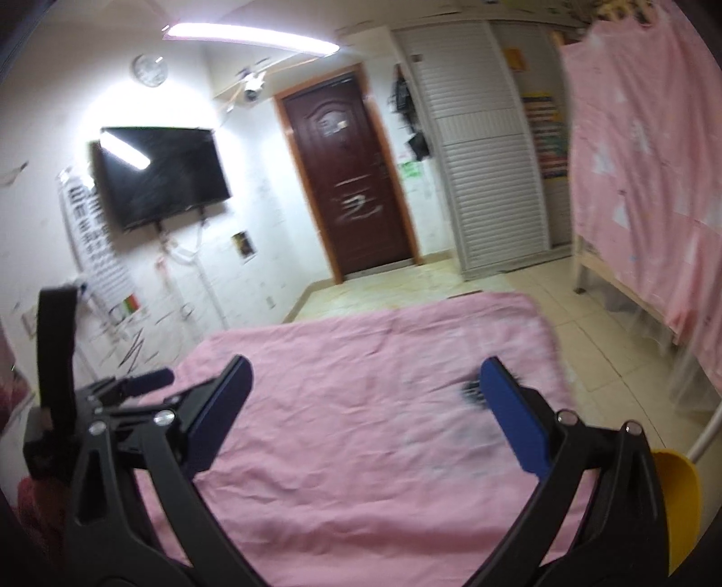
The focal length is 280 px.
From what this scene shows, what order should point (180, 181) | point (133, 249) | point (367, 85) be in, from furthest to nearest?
point (367, 85)
point (180, 181)
point (133, 249)

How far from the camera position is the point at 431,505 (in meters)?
0.133

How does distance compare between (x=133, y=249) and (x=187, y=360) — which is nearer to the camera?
(x=187, y=360)

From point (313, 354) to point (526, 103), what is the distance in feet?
7.367

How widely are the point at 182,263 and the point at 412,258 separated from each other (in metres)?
2.068

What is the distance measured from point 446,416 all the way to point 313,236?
2651 millimetres

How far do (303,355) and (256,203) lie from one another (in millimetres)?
2162

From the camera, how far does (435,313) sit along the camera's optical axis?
340 mm

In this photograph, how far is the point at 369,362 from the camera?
11.90 inches

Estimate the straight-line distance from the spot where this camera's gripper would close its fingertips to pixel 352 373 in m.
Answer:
0.176

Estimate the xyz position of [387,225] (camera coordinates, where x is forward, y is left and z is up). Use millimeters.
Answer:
(2664, -213, 583)

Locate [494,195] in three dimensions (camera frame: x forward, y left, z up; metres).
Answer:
(1.784, -0.930, 0.644)

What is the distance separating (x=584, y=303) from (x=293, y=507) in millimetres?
1786

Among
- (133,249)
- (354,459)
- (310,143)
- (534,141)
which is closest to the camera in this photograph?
(354,459)

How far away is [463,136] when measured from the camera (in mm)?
1648

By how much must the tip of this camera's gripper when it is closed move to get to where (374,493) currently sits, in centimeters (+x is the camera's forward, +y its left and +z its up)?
(2.6, -0.5, -11.0)

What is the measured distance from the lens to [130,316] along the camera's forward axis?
2.890 feet

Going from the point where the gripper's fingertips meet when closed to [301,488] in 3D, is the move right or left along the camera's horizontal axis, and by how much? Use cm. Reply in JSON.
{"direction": "left", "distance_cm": 5.1}

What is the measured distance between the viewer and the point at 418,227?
255.9 cm

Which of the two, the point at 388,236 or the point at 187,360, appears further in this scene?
the point at 388,236

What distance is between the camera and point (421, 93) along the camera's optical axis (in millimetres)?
1558

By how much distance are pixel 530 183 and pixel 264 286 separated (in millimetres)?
2177

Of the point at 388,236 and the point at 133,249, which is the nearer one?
the point at 133,249

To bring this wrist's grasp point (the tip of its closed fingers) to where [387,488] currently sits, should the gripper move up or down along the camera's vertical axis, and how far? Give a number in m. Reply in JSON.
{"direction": "down", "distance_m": 0.106}

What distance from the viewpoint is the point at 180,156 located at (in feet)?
4.056

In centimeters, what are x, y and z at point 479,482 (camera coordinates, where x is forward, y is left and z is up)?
(13.7, -7.5, -13.0)

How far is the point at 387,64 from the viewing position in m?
1.935
